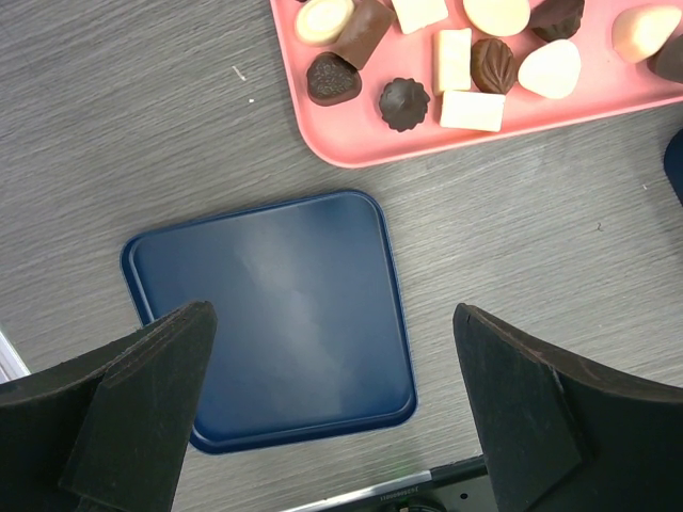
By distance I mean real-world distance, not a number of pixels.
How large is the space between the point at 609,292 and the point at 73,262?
387 mm

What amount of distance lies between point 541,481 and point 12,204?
347 mm

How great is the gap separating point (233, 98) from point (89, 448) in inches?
9.28

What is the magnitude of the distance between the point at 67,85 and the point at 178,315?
0.752 feet

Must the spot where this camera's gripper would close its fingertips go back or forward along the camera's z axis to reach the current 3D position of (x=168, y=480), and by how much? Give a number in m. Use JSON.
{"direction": "back", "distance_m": 0.040}

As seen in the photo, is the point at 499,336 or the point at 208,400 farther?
the point at 208,400

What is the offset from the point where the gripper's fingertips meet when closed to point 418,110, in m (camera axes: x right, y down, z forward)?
(0.048, -0.105, 0.096)

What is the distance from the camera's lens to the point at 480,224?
0.285 m

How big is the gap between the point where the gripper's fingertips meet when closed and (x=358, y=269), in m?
0.148

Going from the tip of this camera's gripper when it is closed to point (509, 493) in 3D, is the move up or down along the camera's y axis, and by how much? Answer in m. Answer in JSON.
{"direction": "down", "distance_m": 0.040}

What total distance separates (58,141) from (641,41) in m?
0.364

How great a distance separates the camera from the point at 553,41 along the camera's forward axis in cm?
23.6

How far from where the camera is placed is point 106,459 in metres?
0.080

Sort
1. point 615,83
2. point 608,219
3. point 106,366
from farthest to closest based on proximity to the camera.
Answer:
point 608,219 > point 615,83 > point 106,366

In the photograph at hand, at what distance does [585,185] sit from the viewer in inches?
10.89

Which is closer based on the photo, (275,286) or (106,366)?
(106,366)

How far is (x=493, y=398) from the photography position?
0.370ft

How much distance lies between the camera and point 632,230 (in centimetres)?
28.5

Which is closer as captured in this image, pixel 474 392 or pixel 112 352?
pixel 112 352

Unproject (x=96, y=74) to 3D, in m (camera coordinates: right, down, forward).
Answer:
(-0.156, -0.117, 0.263)

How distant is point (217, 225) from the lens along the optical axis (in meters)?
0.289

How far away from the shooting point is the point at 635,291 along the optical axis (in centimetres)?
29.7

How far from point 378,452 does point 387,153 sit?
0.781 feet

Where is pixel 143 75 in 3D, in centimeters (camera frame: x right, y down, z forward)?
(-12.6, -11.6, 26.2)

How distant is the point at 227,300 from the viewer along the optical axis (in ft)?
1.002

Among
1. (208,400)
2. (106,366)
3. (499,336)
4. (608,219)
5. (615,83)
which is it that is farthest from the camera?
(208,400)

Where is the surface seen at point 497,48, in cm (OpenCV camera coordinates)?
(8.9, -12.1, 23.9)
